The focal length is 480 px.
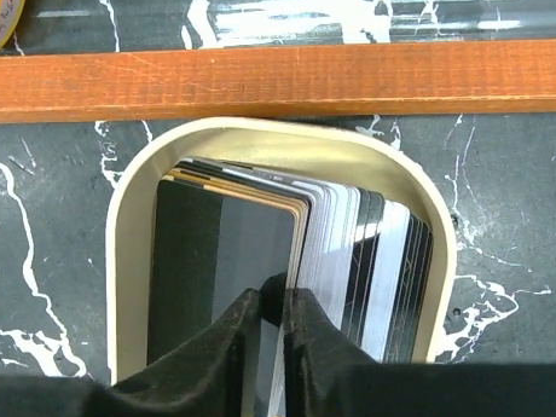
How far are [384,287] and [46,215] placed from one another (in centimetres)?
13.3

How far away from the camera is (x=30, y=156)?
7.27 inches

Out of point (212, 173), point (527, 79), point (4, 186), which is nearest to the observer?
point (527, 79)

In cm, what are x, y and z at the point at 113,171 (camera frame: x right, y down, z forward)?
(-6.2, -1.4, 18.2)

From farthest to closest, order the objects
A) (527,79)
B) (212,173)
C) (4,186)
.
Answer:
(4,186) → (212,173) → (527,79)

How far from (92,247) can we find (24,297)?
3.9 centimetres

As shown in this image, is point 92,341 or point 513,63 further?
point 92,341

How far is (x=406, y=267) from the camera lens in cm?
15.1

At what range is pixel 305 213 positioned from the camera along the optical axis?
149mm

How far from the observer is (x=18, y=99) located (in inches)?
5.99

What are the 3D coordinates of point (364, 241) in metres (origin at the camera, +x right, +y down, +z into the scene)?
(0.028, 0.011, 0.151)

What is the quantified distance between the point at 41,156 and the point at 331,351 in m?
0.15

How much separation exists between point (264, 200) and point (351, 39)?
0.204 ft

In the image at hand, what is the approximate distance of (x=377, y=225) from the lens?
0.492ft

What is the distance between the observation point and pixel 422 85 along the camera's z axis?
0.453 feet

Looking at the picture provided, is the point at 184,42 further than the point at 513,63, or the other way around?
the point at 184,42

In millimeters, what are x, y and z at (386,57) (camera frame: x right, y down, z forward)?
(32, -44, 142)

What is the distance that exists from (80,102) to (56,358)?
0.12 m

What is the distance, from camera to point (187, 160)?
0.535 feet

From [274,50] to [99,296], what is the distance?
0.393ft

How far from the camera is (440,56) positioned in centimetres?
14.0

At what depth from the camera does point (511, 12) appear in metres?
0.15
